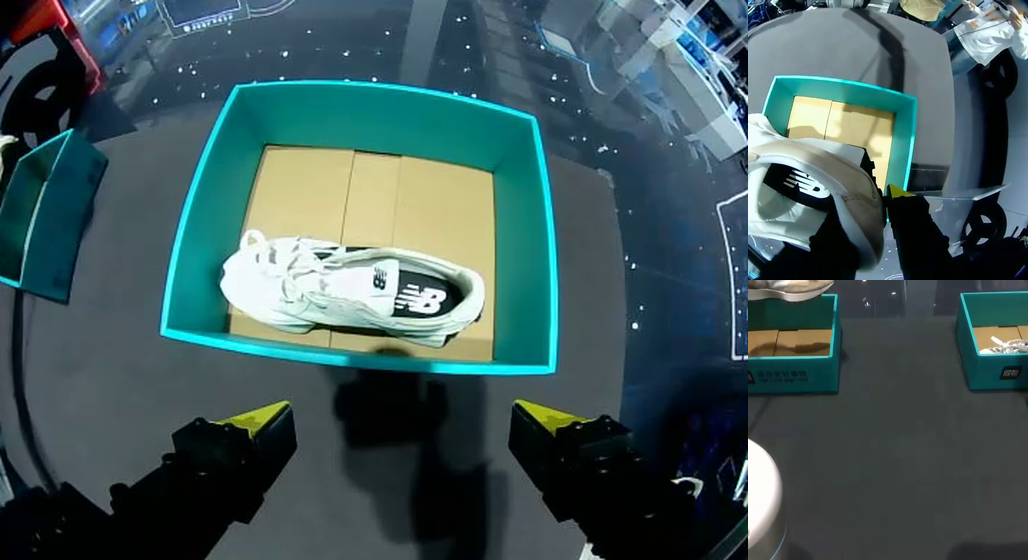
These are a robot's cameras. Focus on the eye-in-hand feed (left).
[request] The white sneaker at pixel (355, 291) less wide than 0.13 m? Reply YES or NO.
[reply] YES
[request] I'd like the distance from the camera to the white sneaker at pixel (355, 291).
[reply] It's about 27.7 cm away.
